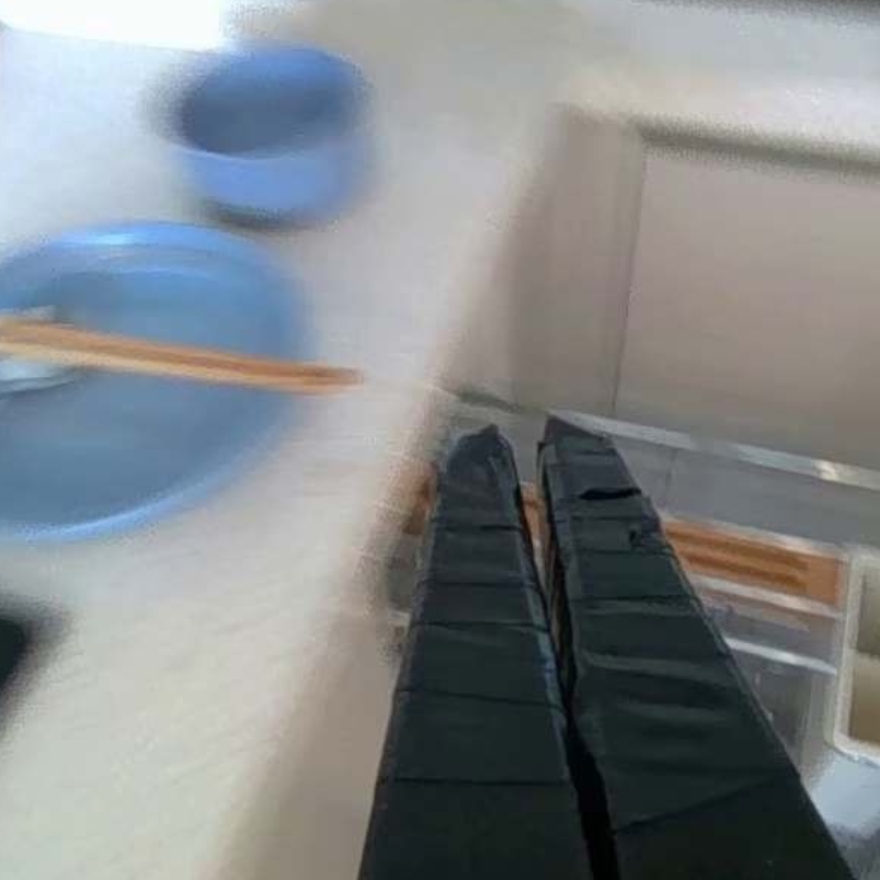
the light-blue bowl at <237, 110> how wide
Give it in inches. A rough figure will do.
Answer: 4
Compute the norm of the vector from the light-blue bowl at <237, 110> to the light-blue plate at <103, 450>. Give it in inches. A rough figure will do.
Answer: 9
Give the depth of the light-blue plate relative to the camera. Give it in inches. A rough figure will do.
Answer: 18
